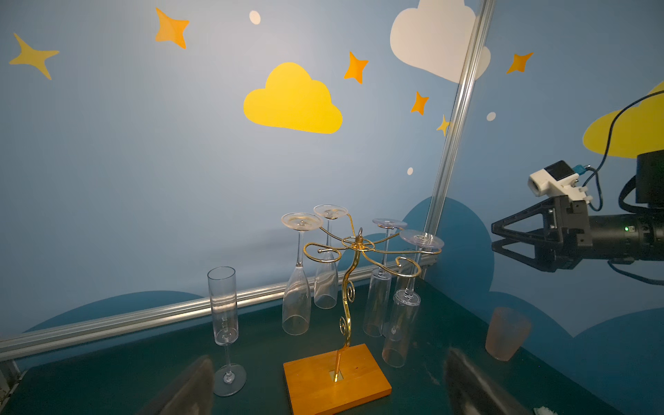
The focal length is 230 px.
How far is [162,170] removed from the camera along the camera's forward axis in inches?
18.37

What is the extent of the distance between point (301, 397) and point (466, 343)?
48.0 cm

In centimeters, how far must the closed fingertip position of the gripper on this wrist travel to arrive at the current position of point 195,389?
4.9

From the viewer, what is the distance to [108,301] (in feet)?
1.66

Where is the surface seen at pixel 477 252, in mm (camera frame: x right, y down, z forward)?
(501, 81, 778)

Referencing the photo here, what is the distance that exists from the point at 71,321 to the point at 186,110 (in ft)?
1.56

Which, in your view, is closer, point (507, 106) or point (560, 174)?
point (560, 174)

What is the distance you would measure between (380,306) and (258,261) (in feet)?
1.15

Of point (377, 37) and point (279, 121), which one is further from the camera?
point (377, 37)

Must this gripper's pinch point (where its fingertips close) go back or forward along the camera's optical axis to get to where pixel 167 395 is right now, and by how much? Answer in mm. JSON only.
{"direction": "back", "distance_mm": 20}

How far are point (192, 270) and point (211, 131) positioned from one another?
312 mm

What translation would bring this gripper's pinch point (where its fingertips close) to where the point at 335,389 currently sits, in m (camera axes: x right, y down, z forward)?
(0.016, 0.254, 0.371)

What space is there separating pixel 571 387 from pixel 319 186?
777 millimetres

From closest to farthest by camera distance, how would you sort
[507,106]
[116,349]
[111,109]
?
1. [111,109]
2. [116,349]
3. [507,106]

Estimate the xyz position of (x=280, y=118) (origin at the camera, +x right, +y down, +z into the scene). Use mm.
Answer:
(-110, -232, 539)

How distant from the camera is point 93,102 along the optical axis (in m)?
0.39

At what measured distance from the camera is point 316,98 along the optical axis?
56.0 centimetres

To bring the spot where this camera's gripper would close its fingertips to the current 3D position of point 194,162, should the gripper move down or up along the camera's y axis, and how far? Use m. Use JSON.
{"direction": "up", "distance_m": 0.177}

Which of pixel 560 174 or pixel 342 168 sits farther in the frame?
pixel 342 168

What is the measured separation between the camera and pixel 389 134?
69.4 centimetres

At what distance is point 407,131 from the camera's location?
72.2 cm

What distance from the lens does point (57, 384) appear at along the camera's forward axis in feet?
1.42

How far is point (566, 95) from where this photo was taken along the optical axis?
567 mm

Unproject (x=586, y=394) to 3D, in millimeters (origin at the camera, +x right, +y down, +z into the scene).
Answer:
(613, 369, 546)

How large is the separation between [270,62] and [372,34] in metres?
0.27

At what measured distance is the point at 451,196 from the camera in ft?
2.74

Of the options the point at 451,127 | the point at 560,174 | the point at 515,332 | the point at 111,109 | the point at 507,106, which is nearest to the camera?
the point at 560,174
